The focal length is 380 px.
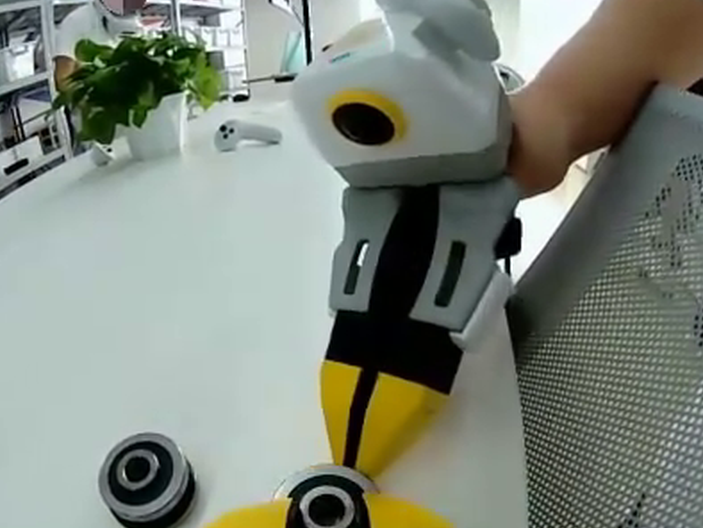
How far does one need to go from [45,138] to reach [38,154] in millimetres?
226

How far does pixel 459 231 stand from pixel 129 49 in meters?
0.784

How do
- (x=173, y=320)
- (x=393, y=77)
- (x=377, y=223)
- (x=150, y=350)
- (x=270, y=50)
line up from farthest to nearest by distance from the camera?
(x=270, y=50) > (x=173, y=320) > (x=150, y=350) > (x=377, y=223) > (x=393, y=77)

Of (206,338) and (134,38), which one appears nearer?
(206,338)

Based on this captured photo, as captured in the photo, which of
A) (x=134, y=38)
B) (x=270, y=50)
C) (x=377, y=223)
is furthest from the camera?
(x=270, y=50)

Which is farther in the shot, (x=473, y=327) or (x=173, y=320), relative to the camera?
(x=173, y=320)

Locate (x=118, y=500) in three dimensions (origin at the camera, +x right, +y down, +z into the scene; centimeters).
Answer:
(-9.2, 8.8, 10.5)

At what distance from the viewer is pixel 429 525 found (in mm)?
85

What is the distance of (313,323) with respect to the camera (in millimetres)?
228

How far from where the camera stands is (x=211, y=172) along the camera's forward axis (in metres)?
0.545

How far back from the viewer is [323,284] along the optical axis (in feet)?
0.868

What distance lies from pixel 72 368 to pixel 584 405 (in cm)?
30.8

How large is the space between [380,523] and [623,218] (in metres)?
0.208

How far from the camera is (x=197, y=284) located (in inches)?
10.66

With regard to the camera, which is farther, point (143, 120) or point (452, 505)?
point (143, 120)

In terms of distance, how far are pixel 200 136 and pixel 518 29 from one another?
513.4cm

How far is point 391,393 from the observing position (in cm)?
13.9

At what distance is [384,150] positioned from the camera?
0.127 m

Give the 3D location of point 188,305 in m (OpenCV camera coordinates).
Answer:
(-0.115, 0.027, 0.247)

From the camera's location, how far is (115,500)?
10.5cm

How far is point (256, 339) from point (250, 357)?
1.6 centimetres

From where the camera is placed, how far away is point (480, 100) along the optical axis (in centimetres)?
10.5

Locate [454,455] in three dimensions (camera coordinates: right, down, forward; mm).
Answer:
(47, 84, 148)
